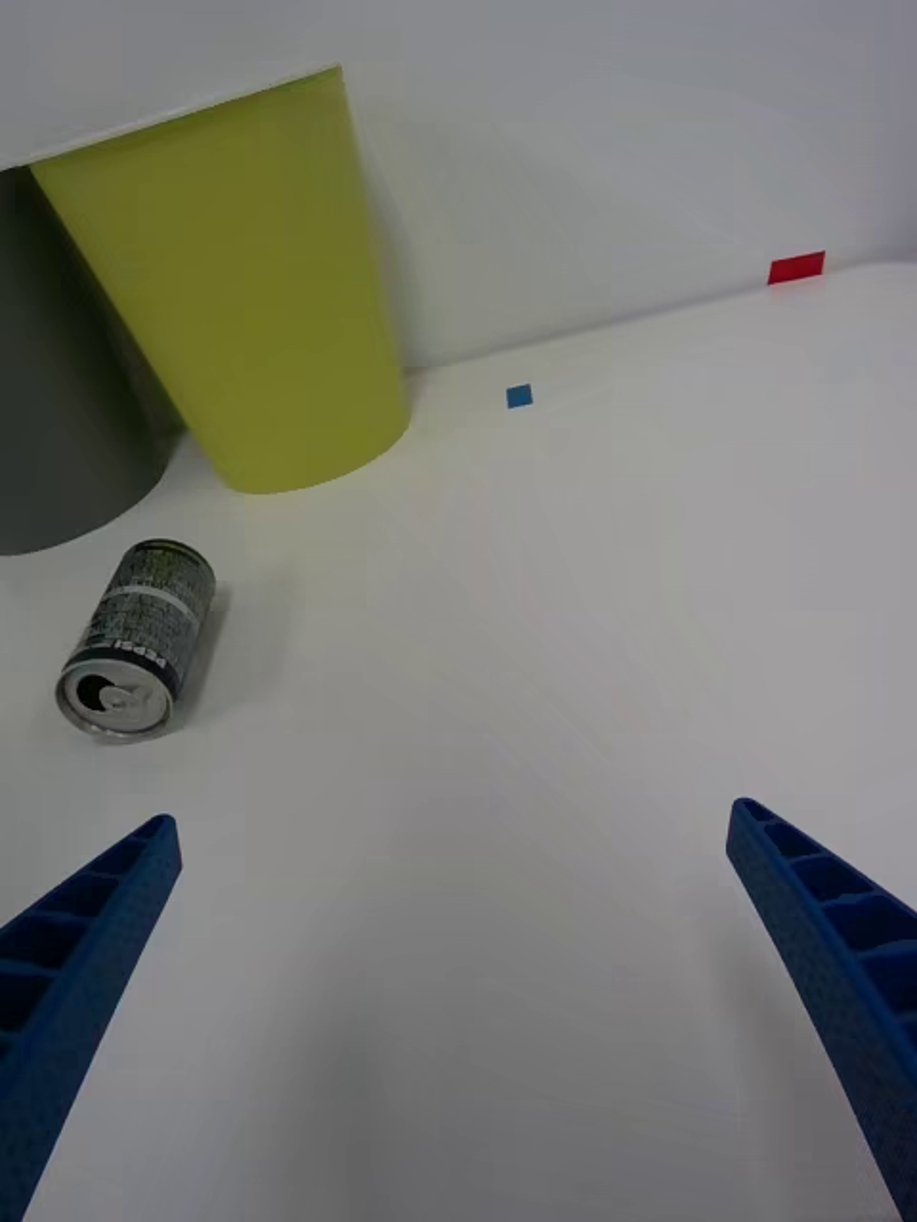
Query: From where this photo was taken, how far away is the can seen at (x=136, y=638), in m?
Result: Around 0.345 m
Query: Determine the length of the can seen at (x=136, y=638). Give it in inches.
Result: Around 4.4 in
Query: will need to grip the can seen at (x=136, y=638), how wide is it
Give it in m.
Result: Around 0.052 m
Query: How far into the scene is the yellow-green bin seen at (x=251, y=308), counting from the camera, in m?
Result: Around 0.445 m
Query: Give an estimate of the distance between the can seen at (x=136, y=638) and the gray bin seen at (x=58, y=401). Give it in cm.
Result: Around 25.8 cm
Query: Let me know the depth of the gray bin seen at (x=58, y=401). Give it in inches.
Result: Around 20.0 in
